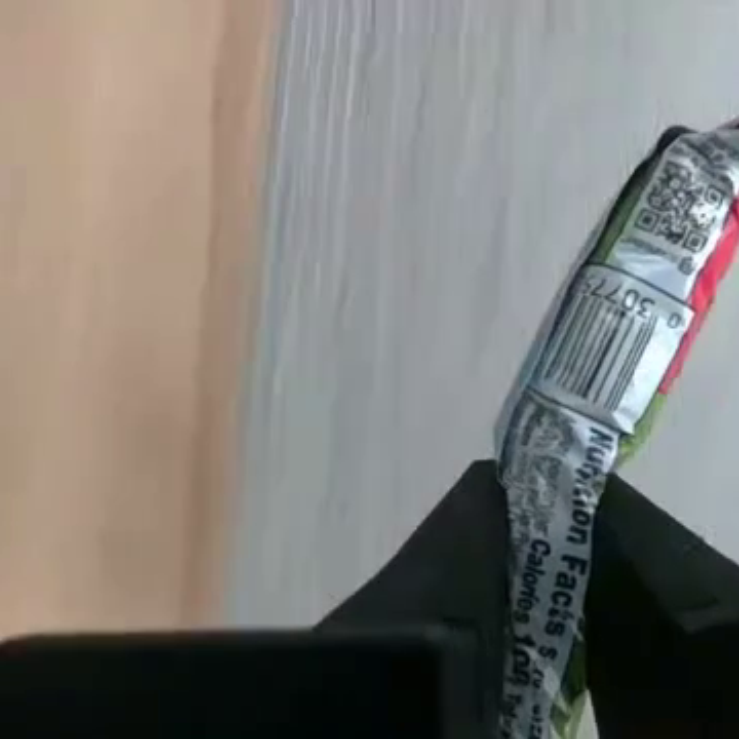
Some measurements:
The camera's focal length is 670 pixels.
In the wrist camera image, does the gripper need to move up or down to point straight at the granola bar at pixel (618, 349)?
up
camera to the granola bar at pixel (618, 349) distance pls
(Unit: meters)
0.084
